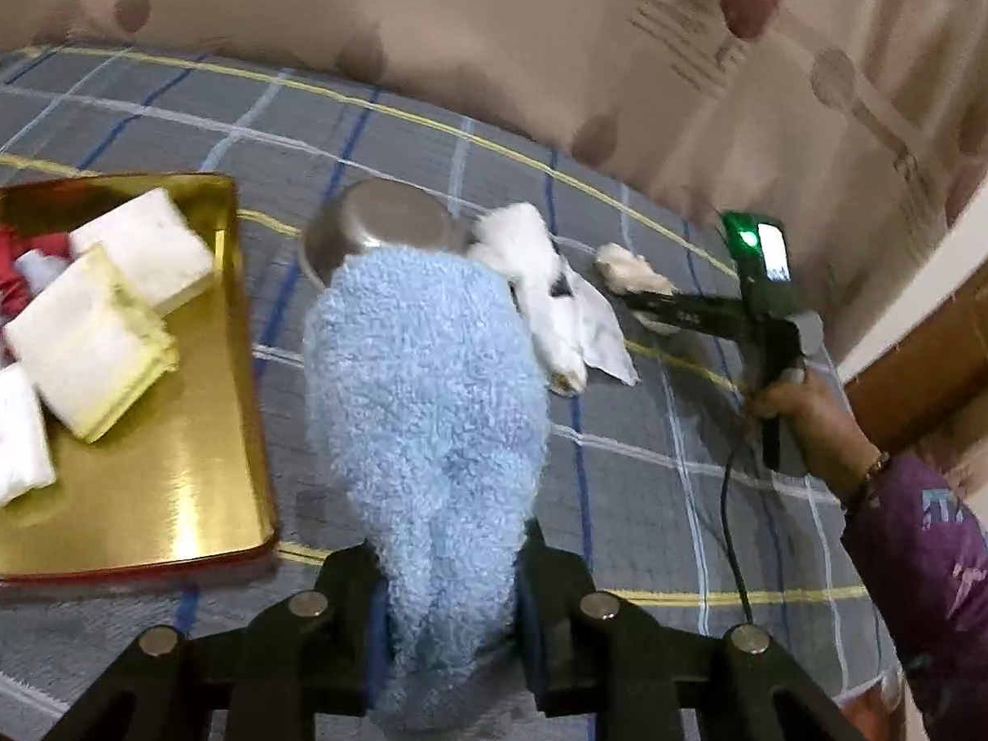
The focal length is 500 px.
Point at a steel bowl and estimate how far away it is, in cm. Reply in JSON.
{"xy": [372, 214], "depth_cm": 32.2}
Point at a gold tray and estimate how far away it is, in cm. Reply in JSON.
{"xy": [168, 497], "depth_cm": 21.1}
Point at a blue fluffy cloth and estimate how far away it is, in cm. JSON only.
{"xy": [426, 387], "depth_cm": 10.5}
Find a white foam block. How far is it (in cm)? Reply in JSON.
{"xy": [145, 236], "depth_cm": 24.3}
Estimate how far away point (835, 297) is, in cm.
64.7
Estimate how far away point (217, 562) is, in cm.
16.7
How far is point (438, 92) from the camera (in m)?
0.483
